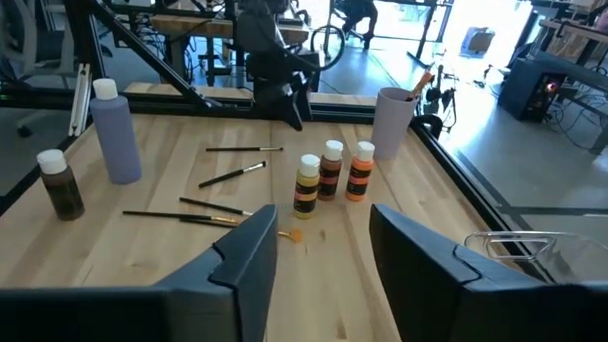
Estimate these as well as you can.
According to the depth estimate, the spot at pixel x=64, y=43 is 6.7ft from the camera.
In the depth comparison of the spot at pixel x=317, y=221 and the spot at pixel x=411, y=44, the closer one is the spot at pixel x=317, y=221.
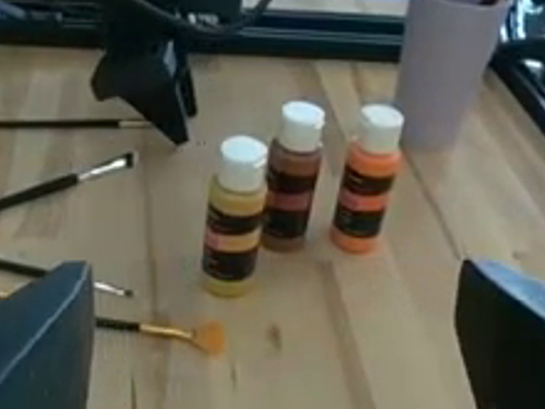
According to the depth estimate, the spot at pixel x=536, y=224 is 2.0ft from the camera.
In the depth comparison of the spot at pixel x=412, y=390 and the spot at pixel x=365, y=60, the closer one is the spot at pixel x=412, y=390.
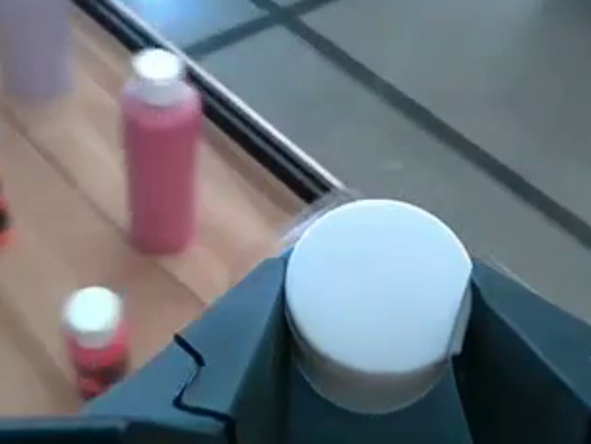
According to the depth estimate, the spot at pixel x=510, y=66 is 7.2ft from the camera.
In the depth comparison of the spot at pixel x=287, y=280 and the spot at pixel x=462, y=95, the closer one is the spot at pixel x=287, y=280.
